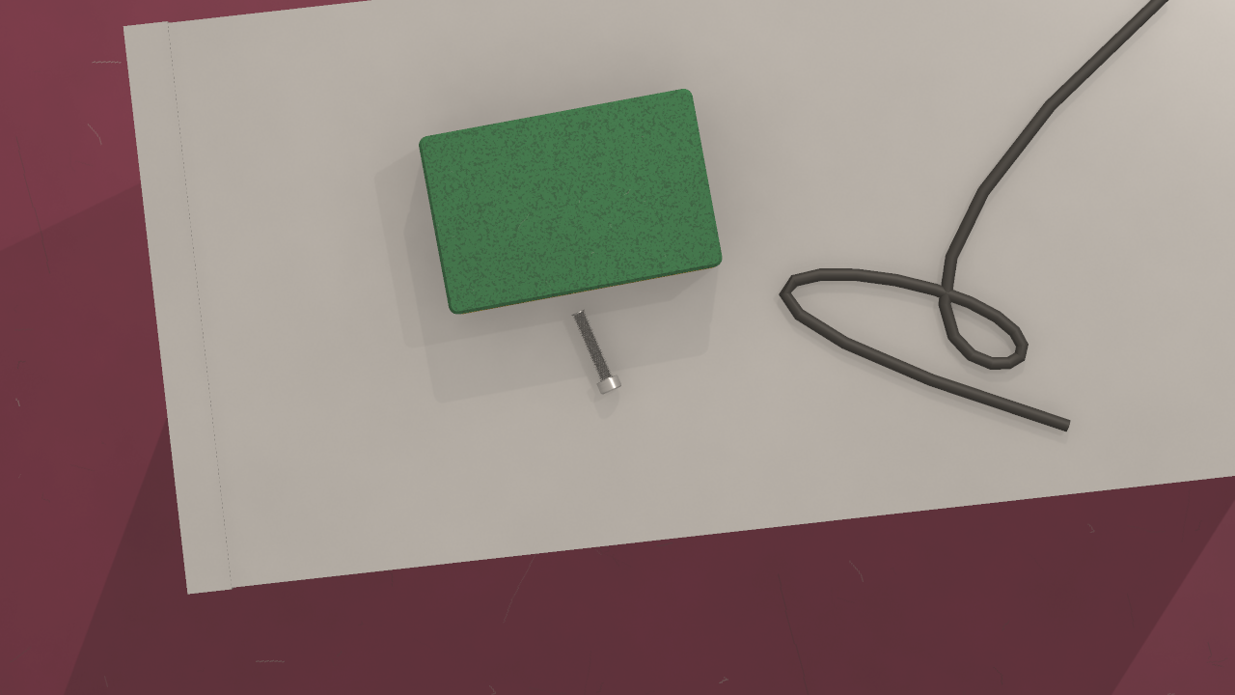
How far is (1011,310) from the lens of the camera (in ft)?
3.031

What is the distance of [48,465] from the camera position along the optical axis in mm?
1344

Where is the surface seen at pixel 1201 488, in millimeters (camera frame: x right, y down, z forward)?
(289, 70, 1344)

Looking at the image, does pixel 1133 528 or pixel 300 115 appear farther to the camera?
pixel 1133 528

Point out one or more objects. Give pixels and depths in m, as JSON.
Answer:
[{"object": "sponge", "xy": [570, 202], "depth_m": 0.899}]

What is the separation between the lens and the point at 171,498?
134.5 centimetres

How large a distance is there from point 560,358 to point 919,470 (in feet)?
0.421

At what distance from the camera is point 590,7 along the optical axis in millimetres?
923

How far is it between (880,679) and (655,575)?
0.123 meters

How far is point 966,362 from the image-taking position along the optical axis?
924 mm

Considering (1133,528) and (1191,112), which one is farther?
(1133,528)

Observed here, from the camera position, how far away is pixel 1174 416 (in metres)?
0.924

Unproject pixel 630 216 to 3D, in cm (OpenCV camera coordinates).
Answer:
(0.4, -4.3, 89.9)

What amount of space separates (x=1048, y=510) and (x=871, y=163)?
0.462m

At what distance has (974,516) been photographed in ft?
4.411

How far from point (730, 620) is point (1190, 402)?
45.8cm

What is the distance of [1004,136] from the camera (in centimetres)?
92.3
